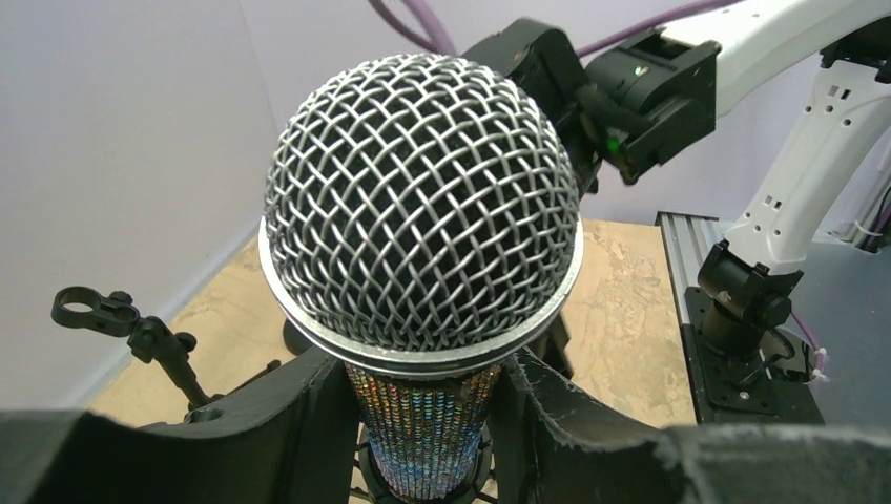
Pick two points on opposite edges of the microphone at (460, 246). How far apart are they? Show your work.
Real size ~ 5.5 cm
Edges: (306, 336), (575, 180)
Size in pixels = sqrt((575 - 306)**2 + (336 - 180)**2) = 311 px
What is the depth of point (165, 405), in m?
0.535
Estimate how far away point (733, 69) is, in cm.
28.1
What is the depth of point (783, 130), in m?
0.672
